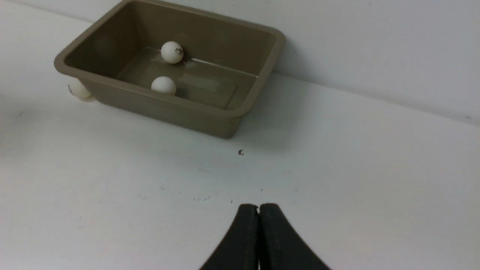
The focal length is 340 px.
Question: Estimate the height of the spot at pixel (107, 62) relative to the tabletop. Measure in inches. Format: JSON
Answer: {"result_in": 1.3}

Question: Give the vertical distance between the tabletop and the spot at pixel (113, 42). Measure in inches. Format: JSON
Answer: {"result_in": 2.1}

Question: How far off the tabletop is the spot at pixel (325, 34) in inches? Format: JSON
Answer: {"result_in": 3.8}

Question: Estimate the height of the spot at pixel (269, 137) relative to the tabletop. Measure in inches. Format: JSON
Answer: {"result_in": 0.0}

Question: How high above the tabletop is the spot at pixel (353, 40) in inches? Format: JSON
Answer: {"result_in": 3.9}

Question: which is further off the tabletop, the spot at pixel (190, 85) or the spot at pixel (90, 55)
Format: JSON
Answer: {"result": "spot at pixel (90, 55)"}

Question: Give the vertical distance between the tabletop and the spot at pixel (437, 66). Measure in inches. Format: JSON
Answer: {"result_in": 3.4}

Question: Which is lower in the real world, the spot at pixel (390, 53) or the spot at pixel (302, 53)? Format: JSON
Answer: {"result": "spot at pixel (302, 53)"}

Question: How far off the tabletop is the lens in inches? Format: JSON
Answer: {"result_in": 16.4}

